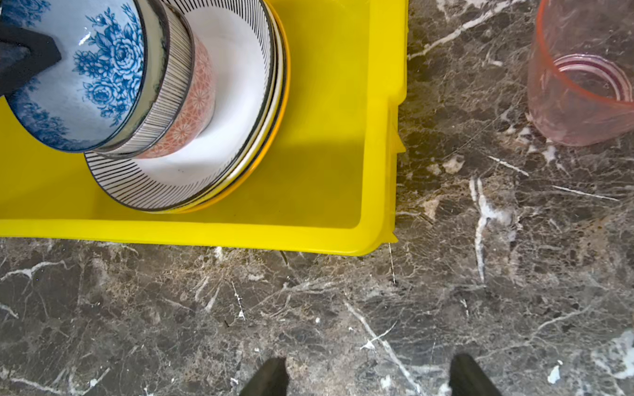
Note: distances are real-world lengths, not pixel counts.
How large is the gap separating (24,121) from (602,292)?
397 millimetres

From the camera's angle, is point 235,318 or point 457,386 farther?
point 235,318

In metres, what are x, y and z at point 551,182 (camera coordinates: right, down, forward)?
(0.165, -0.010, 0.198)

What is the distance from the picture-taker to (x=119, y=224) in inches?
8.92

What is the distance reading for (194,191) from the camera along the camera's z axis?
0.267 m

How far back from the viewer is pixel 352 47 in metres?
0.279

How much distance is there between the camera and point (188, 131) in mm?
255

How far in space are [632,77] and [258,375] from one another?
0.279m

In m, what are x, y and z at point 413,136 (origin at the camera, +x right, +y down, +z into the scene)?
(0.080, -0.047, 0.248)

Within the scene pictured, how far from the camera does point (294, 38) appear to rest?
308 millimetres

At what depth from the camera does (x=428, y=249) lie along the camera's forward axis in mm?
230

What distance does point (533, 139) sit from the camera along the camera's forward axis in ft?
0.682

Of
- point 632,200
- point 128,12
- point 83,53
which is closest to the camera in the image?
point 632,200

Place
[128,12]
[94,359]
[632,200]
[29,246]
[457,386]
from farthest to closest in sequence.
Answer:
[29,246]
[94,359]
[128,12]
[632,200]
[457,386]

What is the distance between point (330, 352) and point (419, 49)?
0.801ft

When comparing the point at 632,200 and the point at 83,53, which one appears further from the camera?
the point at 83,53

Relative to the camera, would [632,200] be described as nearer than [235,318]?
Yes

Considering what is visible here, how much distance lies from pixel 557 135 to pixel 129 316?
40.7 cm

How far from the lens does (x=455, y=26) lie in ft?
0.803

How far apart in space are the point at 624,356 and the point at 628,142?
0.425 ft

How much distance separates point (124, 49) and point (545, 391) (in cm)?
36.3

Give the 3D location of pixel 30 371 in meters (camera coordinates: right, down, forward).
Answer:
(-0.300, 0.174, 0.399)

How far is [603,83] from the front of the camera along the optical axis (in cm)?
19.2
